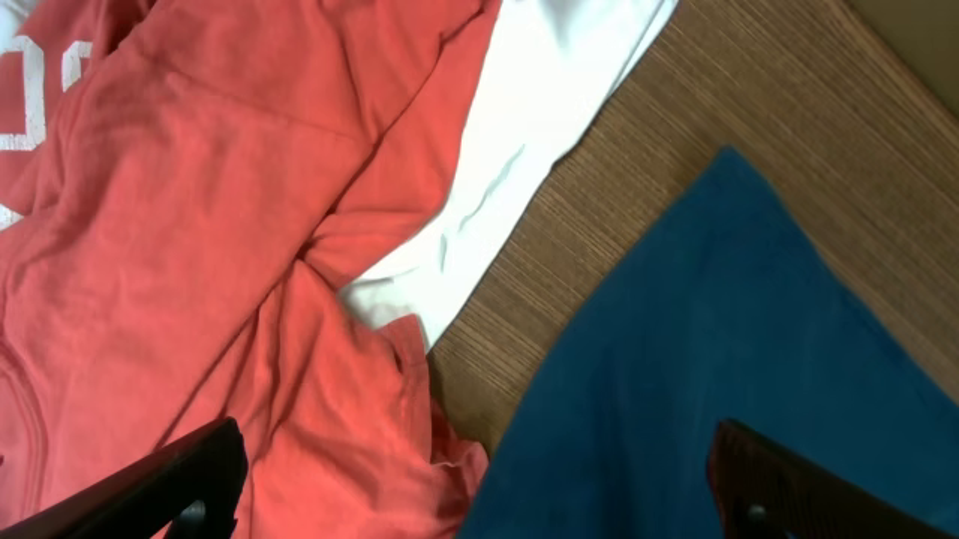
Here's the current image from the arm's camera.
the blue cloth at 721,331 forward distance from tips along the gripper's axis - 15.3 cm
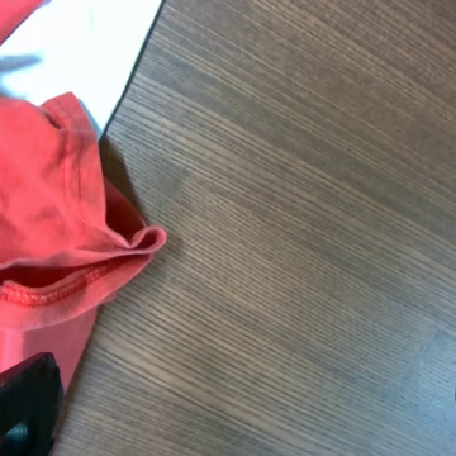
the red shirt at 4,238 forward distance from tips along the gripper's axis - 8.8 cm
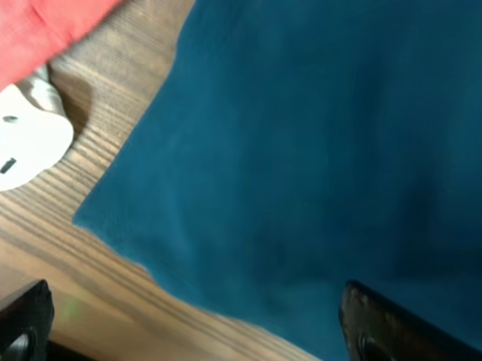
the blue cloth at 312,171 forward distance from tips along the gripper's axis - 8.3 cm
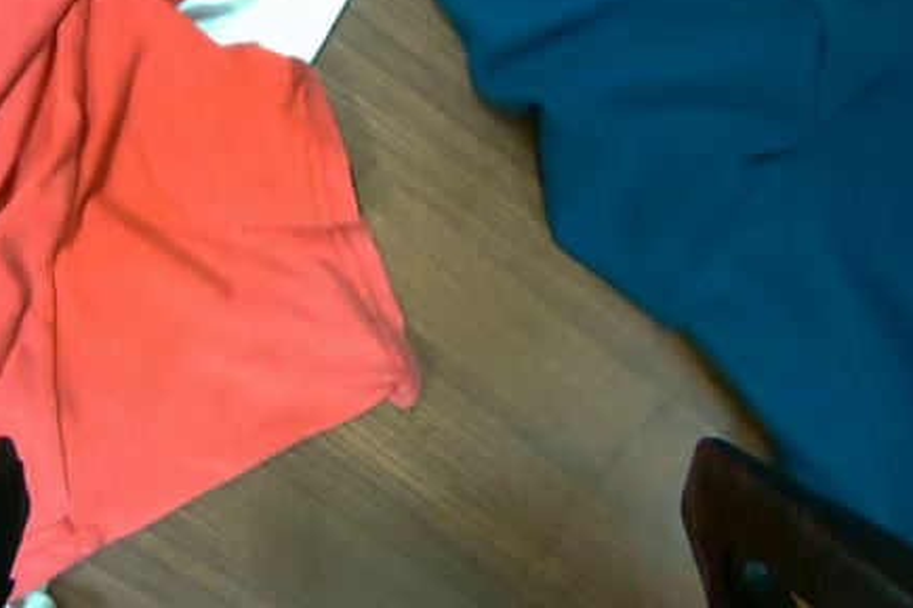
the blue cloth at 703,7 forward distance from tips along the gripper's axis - 21.4 cm
